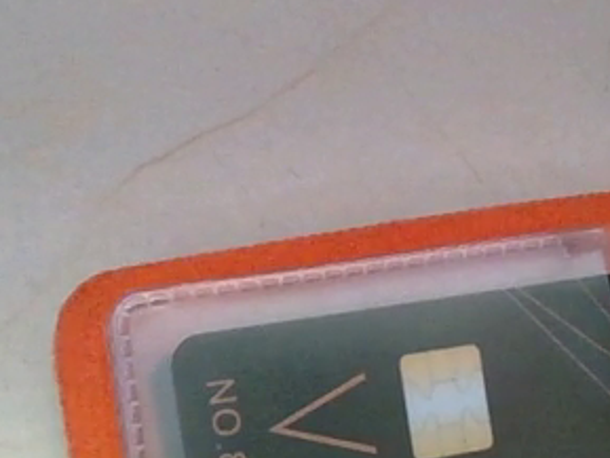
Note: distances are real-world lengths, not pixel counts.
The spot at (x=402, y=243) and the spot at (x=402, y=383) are 1.5 centimetres apart.
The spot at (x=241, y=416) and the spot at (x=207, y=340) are 0.8 centimetres apart.
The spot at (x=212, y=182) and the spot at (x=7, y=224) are 2.3 centimetres apart.
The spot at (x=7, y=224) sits 10.2 centimetres from the camera.
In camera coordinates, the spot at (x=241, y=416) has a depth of 8.5 centimetres.
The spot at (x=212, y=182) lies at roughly 10.2 centimetres from the camera.
